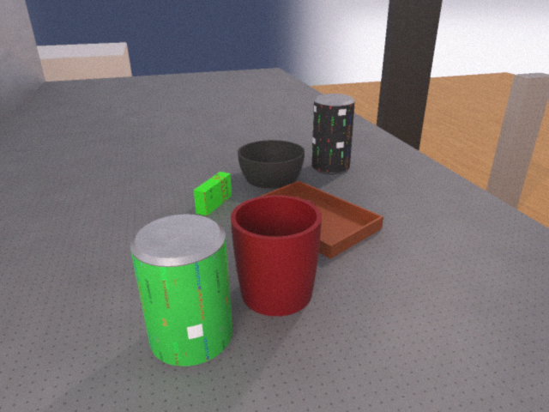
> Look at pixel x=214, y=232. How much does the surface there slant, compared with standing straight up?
89°.
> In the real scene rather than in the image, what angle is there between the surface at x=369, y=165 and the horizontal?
0°.
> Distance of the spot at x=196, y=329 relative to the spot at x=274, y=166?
345 millimeters.
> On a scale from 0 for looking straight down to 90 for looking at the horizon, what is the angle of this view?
62°.
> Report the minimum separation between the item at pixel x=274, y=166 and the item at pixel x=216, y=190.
37 millimeters.
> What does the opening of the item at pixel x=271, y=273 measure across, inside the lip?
77 millimeters.
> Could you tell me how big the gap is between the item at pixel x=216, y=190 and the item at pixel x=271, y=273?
149 millimeters.
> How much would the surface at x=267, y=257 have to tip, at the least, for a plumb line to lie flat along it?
2°.
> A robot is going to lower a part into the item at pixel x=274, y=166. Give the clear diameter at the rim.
102 millimeters.
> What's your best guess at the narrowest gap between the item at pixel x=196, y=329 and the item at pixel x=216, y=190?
191 millimeters.
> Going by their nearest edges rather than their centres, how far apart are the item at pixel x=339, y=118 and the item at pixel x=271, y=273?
237 millimeters.
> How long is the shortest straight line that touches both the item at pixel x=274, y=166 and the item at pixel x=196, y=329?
274 millimeters.
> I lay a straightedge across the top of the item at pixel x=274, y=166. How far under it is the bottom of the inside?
40 millimeters.
